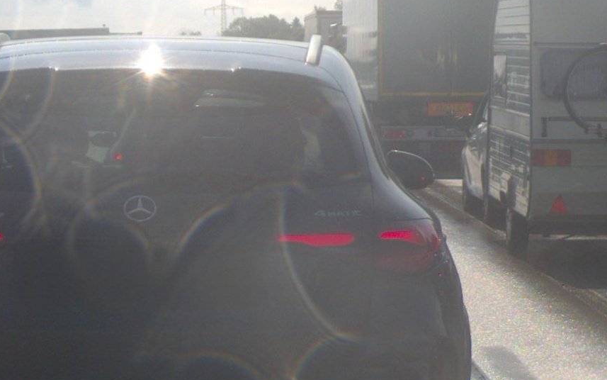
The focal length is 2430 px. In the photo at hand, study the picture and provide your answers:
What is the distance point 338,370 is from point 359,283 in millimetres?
233

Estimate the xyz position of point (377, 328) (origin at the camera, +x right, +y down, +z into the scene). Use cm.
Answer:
(19, 36, 640)

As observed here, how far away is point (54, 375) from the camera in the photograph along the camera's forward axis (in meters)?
6.30

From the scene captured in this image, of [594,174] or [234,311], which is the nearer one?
[234,311]

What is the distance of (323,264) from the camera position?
6.41 metres

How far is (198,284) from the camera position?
646 cm

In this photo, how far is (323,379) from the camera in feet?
20.9

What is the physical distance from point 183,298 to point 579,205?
529 inches

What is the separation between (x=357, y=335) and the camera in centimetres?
635

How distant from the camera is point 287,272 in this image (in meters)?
6.38

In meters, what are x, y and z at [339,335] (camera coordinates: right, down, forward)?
(0.09, 0.38, 6.35)

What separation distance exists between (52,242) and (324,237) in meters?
0.71

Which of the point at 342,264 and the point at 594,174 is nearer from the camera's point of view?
the point at 342,264

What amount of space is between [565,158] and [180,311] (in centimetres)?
1341

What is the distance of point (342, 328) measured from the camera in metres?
6.36

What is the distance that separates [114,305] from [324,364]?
587 millimetres

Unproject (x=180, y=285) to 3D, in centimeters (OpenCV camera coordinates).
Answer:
(-33, 25, 649)

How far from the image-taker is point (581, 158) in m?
19.6

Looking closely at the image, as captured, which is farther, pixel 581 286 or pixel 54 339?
pixel 581 286

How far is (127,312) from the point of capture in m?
6.35

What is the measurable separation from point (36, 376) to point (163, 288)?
0.42 metres
